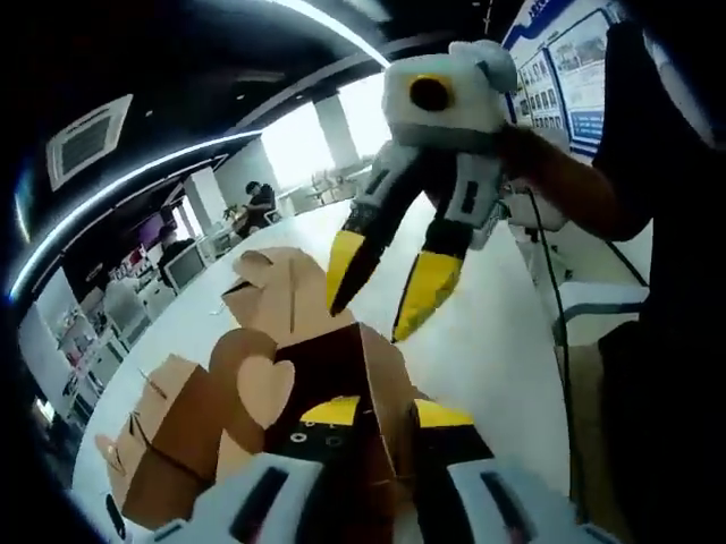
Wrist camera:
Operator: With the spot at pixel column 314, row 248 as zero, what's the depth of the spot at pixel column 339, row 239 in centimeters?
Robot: -42.6 cm
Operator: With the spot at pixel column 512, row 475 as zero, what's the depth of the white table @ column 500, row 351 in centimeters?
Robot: 14.2 cm
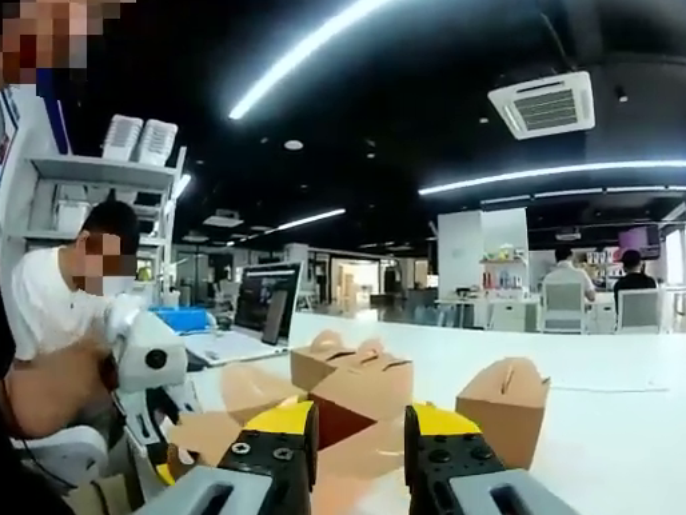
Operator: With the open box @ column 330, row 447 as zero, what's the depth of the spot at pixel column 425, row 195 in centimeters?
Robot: 441.3 cm
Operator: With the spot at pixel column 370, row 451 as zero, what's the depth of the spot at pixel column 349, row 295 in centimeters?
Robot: 512.7 cm
